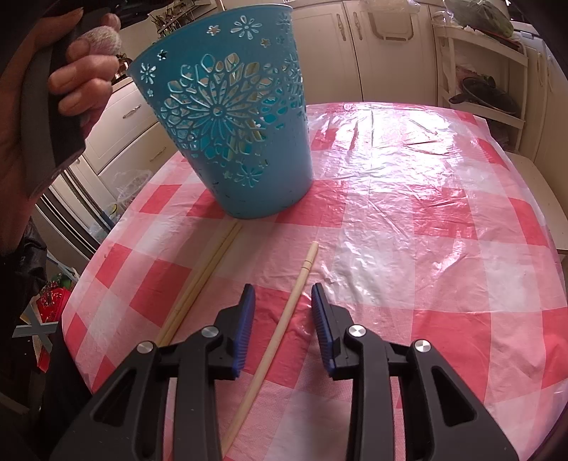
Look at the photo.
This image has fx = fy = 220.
Along the viewing axis, the spot at 166,178 lies beyond the single chopstick @ 273,340 by 18.0 cm.
The estimated distance from the blue cut-out basket @ 227,117 to the single chopstick @ 273,340 is 13.8 cm.
Seen from the camera, the spot at 161,83 lies at a depth of 9.1 cm.
The distance of the spot at 161,83 from the spot at 298,149 is about 11.2 cm.
A straight line from the spot at 435,117 to the spot at 202,225 would be 35.2 cm long.
